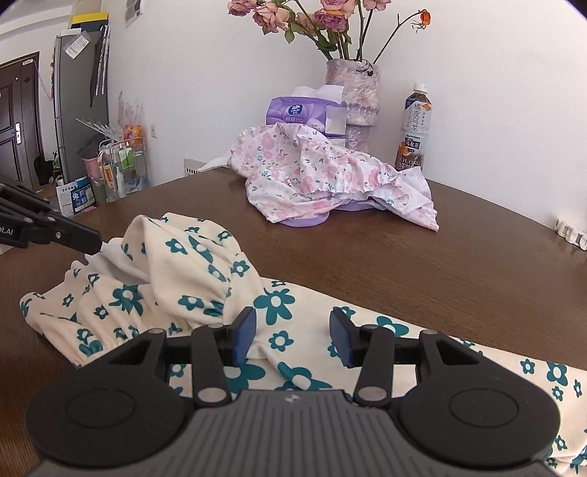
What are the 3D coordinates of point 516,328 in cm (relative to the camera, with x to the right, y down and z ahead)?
(20.4, 7.4, 18.0)

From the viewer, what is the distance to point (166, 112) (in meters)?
1.246

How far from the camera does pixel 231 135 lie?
0.987 metres

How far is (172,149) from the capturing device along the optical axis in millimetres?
1327

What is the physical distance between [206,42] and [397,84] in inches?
33.68

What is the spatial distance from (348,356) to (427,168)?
2.003 feet

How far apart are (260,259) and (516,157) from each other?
0.577 meters

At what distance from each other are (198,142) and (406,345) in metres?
1.276

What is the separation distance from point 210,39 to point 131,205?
945 millimetres

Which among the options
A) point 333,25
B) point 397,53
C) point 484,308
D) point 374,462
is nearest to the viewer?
point 374,462

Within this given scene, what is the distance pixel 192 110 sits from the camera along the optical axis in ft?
3.584

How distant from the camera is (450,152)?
523mm

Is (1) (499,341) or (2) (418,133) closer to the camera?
(1) (499,341)

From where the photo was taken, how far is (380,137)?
2.026 feet

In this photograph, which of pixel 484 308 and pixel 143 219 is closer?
pixel 143 219

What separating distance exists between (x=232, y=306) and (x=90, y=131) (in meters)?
2.794

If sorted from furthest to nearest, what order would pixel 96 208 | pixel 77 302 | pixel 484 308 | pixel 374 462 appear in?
pixel 96 208, pixel 484 308, pixel 77 302, pixel 374 462

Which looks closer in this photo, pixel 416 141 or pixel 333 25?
pixel 333 25

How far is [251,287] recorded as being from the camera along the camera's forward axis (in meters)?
0.180

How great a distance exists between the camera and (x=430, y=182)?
0.553 metres

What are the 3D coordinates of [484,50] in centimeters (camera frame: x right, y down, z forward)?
(41.3, -42.6, 36.4)

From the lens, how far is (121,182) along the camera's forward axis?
1.530 metres

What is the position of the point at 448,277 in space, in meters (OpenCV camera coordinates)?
(0.157, 0.030, 0.246)
